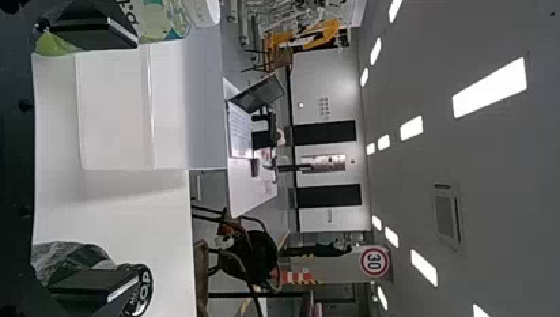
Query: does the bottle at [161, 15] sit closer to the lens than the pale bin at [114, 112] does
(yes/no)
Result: Yes.
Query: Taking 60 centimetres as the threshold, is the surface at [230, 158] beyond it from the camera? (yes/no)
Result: Yes.
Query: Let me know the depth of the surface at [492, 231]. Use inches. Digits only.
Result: 109.9
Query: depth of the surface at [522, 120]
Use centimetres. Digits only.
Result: 230.6
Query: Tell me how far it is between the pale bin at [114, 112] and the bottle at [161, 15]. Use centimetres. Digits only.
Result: 12.7
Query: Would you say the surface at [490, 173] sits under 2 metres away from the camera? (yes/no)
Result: No.
